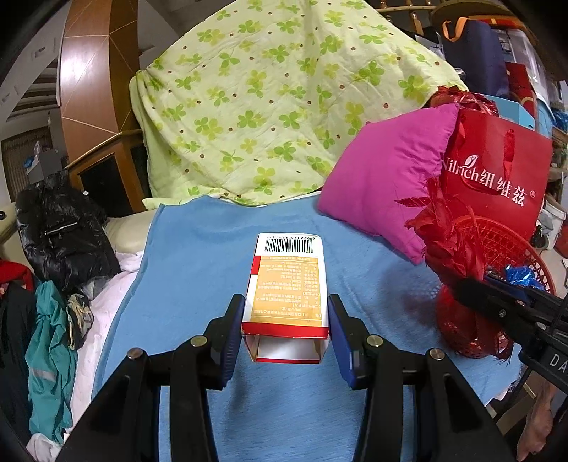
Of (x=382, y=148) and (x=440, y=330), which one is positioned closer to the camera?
(x=440, y=330)

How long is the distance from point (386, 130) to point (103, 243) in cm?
95.8

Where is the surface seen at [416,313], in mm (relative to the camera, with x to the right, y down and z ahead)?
(222, 116, 302)

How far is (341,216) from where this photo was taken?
0.561 meters

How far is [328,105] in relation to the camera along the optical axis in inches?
29.88

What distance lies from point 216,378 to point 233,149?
97.6 cm

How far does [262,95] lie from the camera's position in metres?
0.845

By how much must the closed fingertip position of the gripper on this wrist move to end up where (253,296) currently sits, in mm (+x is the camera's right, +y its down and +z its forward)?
(-16, -6, -14)

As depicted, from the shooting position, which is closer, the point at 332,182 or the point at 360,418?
the point at 360,418

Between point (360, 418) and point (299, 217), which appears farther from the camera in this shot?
point (299, 217)

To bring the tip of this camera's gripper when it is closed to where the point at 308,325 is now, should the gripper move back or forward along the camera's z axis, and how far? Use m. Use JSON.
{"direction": "back", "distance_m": 0.027}

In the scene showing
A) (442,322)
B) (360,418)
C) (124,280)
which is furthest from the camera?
(124,280)

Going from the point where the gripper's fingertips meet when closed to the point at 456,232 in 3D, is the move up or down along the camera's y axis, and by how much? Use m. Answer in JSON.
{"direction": "up", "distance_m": 0.042}

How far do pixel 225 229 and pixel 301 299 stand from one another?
55.6 cm

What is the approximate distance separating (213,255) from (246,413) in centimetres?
40.1

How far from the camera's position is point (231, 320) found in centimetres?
9.4

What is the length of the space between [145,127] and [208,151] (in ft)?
1.305

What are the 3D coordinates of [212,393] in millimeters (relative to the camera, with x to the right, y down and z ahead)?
(-101, 211, 244)

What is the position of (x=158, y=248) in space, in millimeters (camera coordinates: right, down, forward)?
(-383, 15, 589)

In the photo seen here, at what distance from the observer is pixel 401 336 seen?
0.274m

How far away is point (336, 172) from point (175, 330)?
1.822 ft

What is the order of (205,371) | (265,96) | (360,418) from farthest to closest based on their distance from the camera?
(265,96) → (360,418) → (205,371)

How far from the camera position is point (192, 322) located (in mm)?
366

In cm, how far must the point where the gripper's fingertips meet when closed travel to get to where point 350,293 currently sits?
26.2

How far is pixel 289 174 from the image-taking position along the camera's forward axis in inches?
35.31

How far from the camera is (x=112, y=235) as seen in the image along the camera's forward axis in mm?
656

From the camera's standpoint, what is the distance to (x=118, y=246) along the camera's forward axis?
63.1 centimetres
